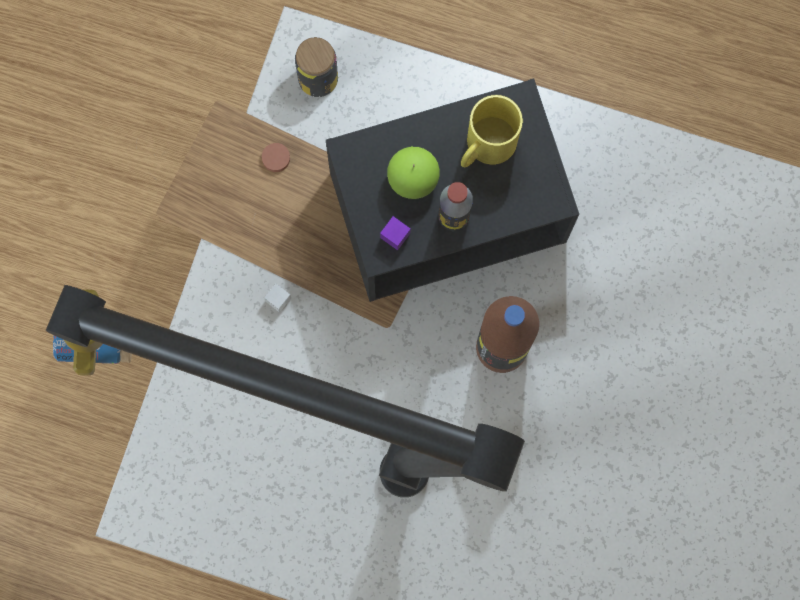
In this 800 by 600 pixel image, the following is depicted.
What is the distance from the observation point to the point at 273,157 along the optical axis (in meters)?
2.971

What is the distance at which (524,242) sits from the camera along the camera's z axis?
295.0cm

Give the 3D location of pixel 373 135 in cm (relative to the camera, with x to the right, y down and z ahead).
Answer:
(-4.3, -26.4, 277.6)

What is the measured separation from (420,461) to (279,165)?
0.707 metres

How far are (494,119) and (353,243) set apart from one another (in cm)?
32.0

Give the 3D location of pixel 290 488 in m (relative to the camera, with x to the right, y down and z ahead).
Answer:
(-0.183, 0.314, 2.883)

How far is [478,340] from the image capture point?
9.341 ft

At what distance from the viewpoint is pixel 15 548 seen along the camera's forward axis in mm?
3676

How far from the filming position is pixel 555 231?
295.4 cm

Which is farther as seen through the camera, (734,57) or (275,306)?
(734,57)

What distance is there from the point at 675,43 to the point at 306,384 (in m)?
1.904

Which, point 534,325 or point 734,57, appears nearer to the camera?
point 534,325

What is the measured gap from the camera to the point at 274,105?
300.5 centimetres

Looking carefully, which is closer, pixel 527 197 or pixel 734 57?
pixel 527 197

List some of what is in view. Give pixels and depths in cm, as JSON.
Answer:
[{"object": "cap", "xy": [276, 157], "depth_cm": 297.1}, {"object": "cube", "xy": [395, 233], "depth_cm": 271.2}]

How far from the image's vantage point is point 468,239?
2745 mm

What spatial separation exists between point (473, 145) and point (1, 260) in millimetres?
1499

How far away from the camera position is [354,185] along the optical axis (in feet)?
9.058
